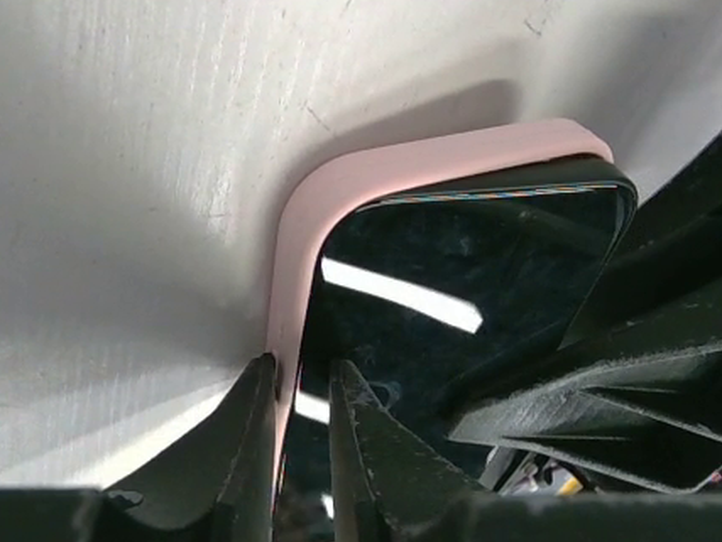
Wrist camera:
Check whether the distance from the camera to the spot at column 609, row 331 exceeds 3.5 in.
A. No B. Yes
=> B.
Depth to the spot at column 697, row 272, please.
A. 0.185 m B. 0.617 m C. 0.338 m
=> A.
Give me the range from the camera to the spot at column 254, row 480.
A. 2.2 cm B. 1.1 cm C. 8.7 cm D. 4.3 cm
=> C.
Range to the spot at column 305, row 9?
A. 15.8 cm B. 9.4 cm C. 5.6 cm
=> B.
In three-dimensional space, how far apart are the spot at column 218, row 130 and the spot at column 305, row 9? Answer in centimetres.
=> 2.1 cm
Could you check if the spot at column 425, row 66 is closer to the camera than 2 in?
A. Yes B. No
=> B.
